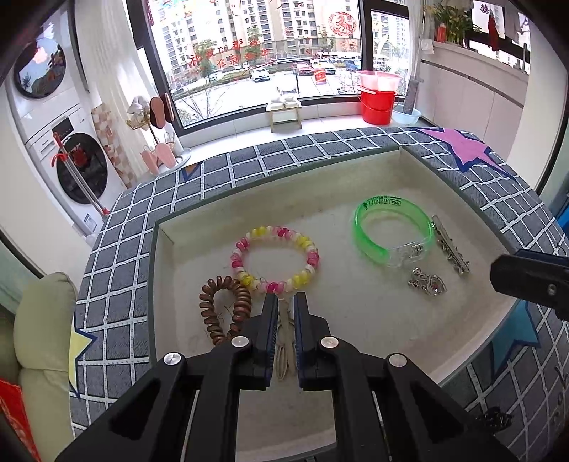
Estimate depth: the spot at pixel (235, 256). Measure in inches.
Looks like 7.1 inches.

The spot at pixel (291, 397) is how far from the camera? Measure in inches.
About 4.5 inches.

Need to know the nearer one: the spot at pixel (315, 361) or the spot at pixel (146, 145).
It's the spot at pixel (315, 361).

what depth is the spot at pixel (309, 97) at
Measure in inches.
Roughly 62.9 inches from the viewpoint.

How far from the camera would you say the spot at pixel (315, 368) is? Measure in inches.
It's about 2.8 inches away.

